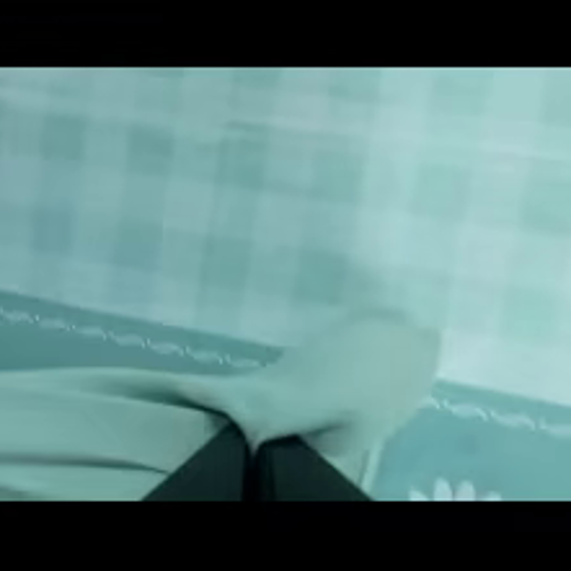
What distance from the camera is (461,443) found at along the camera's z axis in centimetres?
45.4

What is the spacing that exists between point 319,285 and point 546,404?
19.1 cm

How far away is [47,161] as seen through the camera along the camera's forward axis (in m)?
0.512

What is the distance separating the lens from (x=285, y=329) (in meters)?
0.478

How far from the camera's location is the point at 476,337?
461 mm

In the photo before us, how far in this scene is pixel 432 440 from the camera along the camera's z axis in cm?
45.7

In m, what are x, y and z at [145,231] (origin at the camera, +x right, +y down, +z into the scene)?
(-0.119, -0.046, 0.500)

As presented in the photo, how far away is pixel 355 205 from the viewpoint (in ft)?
1.569

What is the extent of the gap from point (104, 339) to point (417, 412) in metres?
0.266

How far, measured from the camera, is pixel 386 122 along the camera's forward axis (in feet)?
1.567

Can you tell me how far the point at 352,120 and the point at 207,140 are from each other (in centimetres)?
11.8

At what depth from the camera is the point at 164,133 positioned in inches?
19.65

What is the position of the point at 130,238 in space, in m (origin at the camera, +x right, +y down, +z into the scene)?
(-0.132, -0.040, 0.502)

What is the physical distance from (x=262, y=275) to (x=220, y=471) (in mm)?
345

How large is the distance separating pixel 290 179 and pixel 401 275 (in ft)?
0.385

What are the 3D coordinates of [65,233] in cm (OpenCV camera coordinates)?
(-19.2, -4.5, 51.0)

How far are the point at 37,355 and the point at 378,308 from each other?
0.981ft

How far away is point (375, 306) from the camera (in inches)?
18.59
